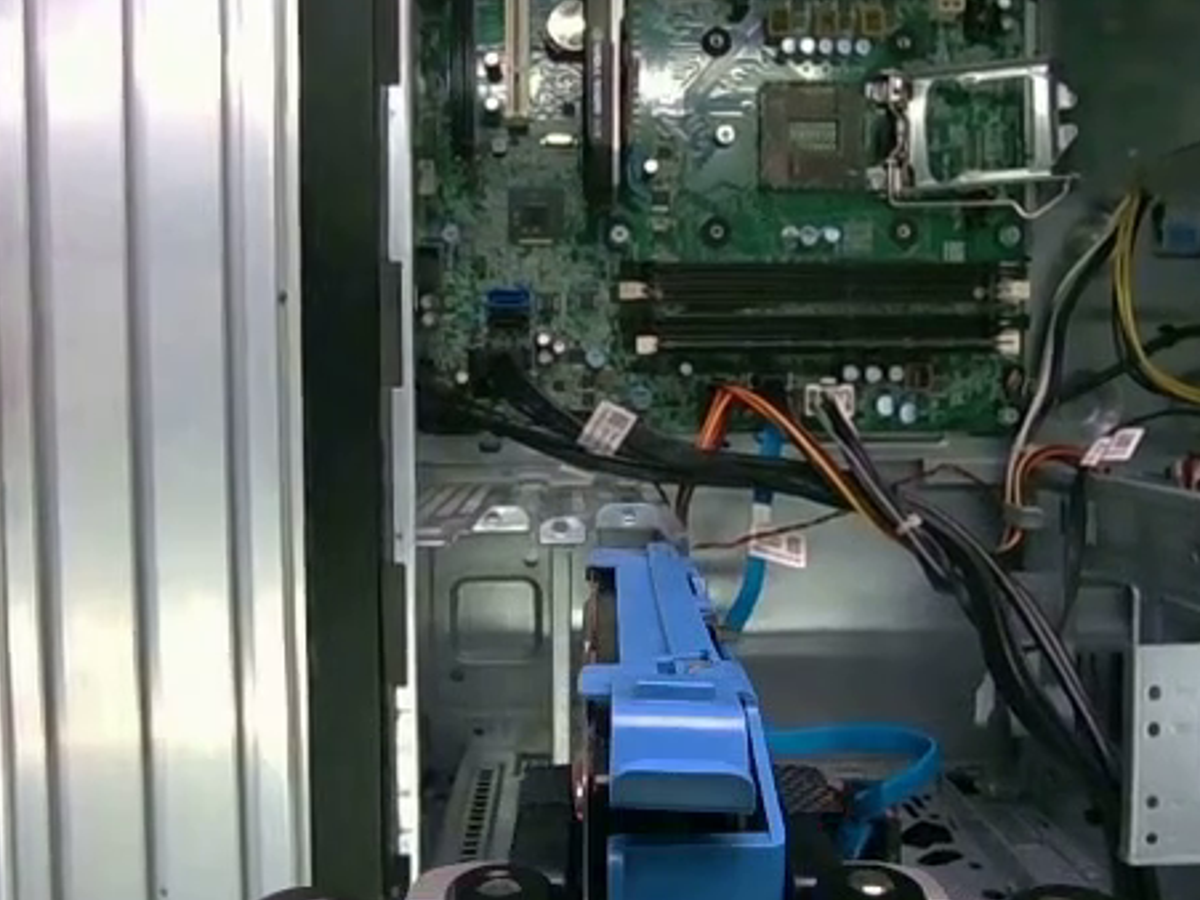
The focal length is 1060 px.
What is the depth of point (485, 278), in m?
0.416
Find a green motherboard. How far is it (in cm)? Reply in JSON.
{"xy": [690, 248], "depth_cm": 41.9}
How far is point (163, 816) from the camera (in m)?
0.440
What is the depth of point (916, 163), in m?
0.414
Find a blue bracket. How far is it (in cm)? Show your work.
Location: (695, 882)
Edge pixels: (611, 798), (773, 784)
Size in pixels = √((773 - 611)² + (798 - 784)²) = 163 px
Physical size ≈ 2.1 cm
Depth = focal length × physical size / size in pixels = 1060 × 2.1 / 163 = 13.7 cm
